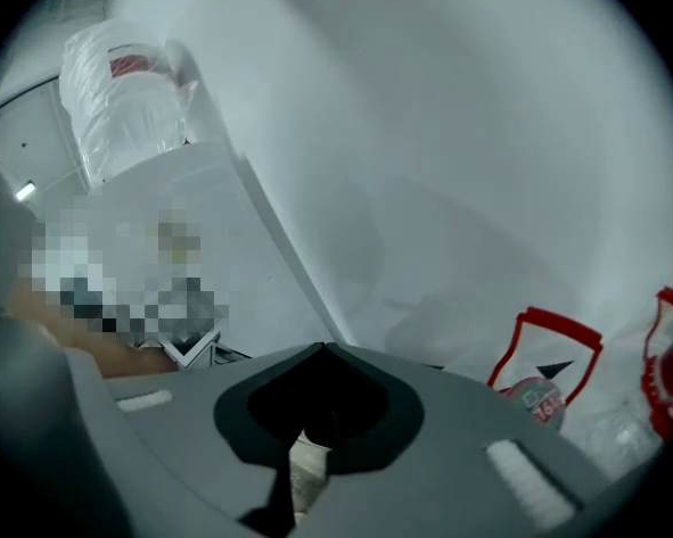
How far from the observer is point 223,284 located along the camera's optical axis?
0.257 m

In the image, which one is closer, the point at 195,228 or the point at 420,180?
the point at 420,180

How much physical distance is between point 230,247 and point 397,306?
335 mm

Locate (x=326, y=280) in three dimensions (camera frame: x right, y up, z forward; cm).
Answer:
(-2.3, -2.6, 38.9)

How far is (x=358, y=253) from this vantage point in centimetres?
30.2

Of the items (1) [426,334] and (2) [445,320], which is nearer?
(2) [445,320]

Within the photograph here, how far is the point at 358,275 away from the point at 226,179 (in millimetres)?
299

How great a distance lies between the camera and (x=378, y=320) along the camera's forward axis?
0.397 metres

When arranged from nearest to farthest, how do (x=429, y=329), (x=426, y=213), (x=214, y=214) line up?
(x=426, y=213), (x=214, y=214), (x=429, y=329)

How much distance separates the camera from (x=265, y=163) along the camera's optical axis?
258 mm

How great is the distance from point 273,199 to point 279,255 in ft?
0.366

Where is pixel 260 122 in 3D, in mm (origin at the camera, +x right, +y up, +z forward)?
(-122, 237, 211)

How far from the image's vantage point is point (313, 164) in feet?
0.753

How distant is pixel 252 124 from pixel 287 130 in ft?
0.258

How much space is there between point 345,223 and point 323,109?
6.63 inches

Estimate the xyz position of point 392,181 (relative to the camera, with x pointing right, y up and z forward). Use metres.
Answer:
(0.072, 0.112, 0.201)

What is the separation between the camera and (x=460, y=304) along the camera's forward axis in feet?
0.880

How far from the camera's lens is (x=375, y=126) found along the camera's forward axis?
0.543 ft

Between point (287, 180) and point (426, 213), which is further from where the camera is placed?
point (287, 180)

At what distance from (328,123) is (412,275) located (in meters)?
0.264

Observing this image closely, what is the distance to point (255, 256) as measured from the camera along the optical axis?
11.77 inches

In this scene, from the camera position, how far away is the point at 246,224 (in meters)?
0.280

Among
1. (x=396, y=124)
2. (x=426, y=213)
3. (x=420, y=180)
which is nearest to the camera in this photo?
(x=396, y=124)
